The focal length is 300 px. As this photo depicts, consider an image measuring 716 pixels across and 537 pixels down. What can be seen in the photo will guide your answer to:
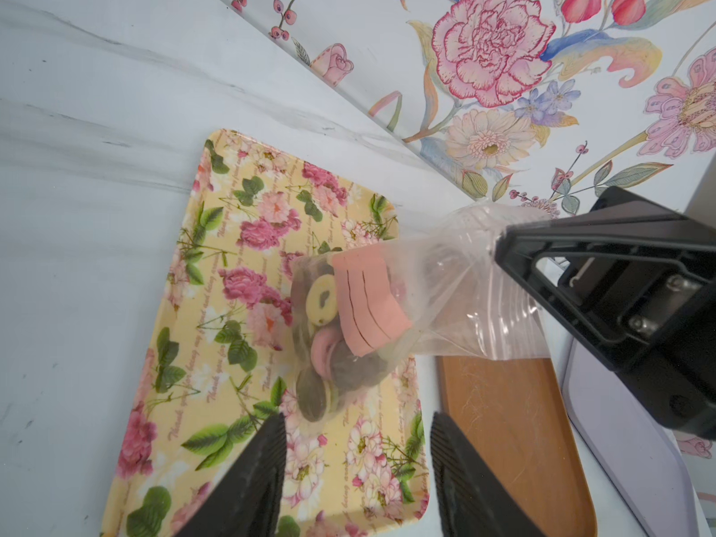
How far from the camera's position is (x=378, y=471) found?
24.0 cm

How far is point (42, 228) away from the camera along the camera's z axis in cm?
18.6

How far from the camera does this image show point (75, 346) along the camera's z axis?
17.4 centimetres

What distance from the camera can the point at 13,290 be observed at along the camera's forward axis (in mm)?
169

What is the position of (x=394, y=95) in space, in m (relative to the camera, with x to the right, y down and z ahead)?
(0.057, -0.256, 0.471)

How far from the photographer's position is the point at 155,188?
23.2cm

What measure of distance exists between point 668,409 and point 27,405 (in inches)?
11.65

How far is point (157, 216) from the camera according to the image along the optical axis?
22.6 centimetres

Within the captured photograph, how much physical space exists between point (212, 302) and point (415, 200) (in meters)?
0.30

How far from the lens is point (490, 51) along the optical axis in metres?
0.40

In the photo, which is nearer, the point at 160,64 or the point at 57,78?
the point at 57,78

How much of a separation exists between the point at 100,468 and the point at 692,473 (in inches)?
38.22

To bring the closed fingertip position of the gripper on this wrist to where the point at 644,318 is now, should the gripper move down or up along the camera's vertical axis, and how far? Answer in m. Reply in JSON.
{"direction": "up", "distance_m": 0.028}

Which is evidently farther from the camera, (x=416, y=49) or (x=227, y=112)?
(x=416, y=49)

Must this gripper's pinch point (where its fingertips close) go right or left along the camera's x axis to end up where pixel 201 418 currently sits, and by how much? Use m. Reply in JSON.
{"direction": "left", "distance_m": 0.099}

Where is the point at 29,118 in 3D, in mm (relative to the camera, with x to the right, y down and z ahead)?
(-224, -96, 205)

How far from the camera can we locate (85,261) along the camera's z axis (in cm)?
19.2

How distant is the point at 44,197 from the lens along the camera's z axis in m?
0.19

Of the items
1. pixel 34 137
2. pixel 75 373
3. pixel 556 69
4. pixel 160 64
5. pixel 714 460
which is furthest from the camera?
pixel 714 460

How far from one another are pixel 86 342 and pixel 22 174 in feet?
0.36

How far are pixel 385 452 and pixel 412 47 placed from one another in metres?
0.47

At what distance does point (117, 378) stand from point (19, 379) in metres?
0.04

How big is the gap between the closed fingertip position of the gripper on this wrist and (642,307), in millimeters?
133

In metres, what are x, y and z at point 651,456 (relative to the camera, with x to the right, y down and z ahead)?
(0.488, 0.291, 0.501)

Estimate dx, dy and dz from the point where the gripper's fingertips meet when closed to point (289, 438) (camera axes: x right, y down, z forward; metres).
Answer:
(-0.049, 0.063, 0.117)

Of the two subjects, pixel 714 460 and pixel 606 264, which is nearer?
pixel 606 264

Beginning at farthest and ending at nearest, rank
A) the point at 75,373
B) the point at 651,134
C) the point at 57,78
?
the point at 651,134
the point at 57,78
the point at 75,373
